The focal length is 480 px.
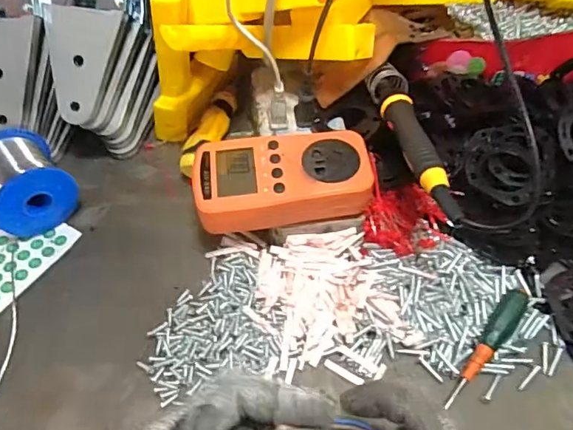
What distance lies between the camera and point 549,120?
40.2 centimetres

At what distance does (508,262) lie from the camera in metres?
0.365

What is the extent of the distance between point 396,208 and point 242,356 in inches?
6.31

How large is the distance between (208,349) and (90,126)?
21.3 centimetres

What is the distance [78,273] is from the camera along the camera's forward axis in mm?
373

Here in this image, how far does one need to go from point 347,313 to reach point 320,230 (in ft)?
0.221

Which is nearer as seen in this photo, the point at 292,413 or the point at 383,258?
the point at 292,413

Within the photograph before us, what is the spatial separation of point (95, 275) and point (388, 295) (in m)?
0.224

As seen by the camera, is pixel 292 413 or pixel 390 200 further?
pixel 390 200

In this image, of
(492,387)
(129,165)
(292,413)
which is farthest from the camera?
(129,165)

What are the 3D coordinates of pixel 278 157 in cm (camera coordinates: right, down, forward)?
(-0.6, -4.3, 35.6)

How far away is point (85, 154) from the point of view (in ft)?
1.444

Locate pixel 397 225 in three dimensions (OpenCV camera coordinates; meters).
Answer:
(0.084, 0.008, 0.368)

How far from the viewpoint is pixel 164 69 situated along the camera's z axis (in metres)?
0.400

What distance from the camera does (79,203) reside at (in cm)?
40.7

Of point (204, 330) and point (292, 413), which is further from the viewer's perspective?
point (204, 330)

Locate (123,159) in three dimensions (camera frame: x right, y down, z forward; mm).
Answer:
(-149, -50, 440)

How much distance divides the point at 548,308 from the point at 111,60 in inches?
15.23

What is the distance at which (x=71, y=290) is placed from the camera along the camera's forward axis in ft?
1.191

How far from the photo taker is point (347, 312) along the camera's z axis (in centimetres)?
34.4

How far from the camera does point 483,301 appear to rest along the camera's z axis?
1.151ft

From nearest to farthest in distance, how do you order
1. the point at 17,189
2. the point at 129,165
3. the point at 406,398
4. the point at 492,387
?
the point at 406,398 < the point at 492,387 < the point at 17,189 < the point at 129,165
